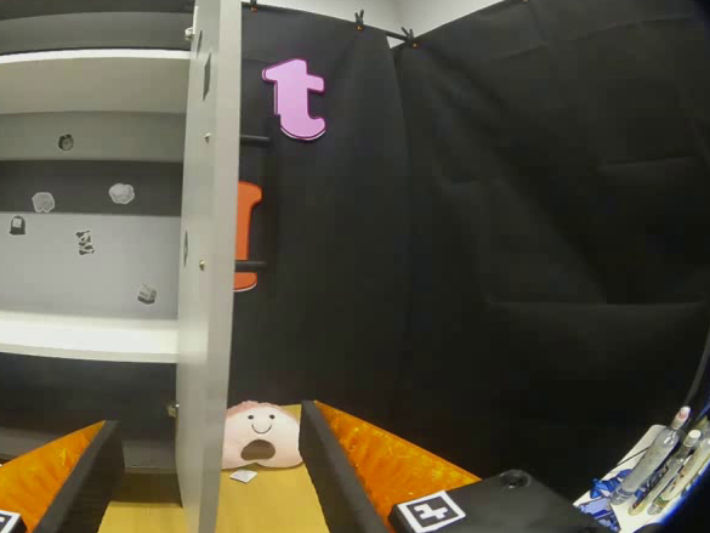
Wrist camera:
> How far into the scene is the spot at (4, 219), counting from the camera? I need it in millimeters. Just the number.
514
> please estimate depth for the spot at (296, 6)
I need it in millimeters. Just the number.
1109
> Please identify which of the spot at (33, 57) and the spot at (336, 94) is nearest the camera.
spot at (33, 57)
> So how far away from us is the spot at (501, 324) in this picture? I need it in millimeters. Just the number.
982
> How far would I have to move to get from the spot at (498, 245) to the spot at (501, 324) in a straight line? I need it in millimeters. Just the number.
228
